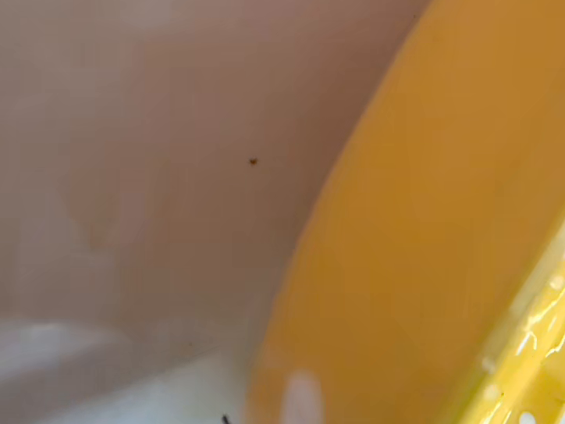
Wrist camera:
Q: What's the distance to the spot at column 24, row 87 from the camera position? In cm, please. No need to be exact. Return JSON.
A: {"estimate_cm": 8}
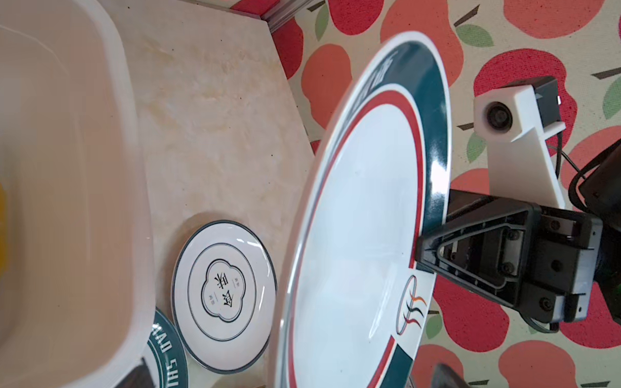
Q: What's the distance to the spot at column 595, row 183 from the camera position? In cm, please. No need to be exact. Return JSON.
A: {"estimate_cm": 27}
